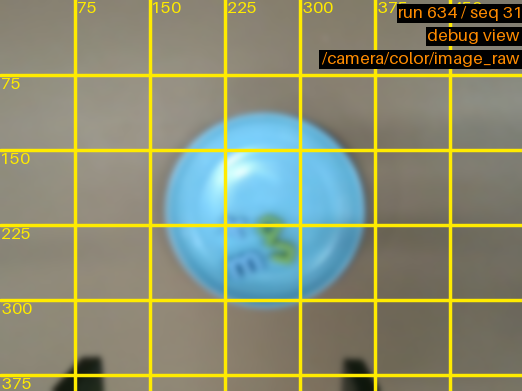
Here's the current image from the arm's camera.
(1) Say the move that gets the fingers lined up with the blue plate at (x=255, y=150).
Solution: Right 0.7 in; up 4.7 in
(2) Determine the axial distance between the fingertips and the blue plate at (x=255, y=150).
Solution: Around 10.2 in
